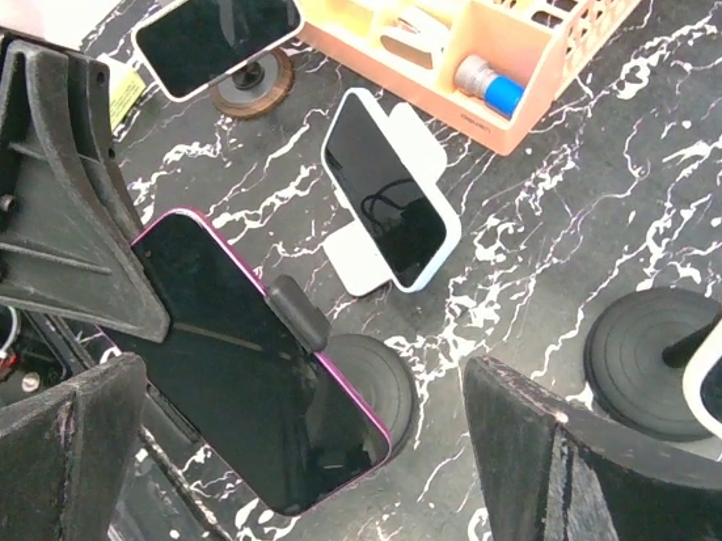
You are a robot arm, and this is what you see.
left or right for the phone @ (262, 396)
Left, I think.

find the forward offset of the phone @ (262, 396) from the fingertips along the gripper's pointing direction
Close to 46 mm.

